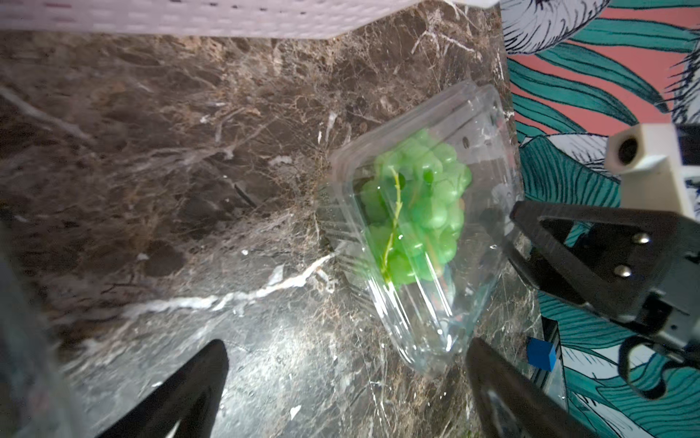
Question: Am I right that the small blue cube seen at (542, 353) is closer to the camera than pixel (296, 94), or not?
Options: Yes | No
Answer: No

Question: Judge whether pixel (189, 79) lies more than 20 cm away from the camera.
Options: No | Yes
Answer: No

